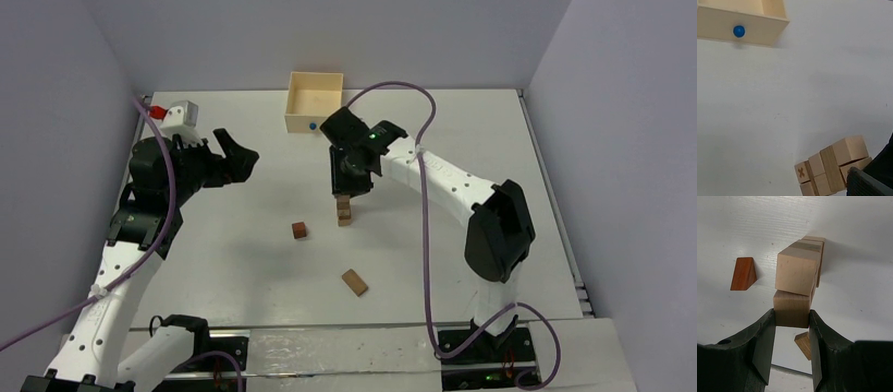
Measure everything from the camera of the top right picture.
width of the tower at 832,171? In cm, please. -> 6 cm
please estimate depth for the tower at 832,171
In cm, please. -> 39 cm
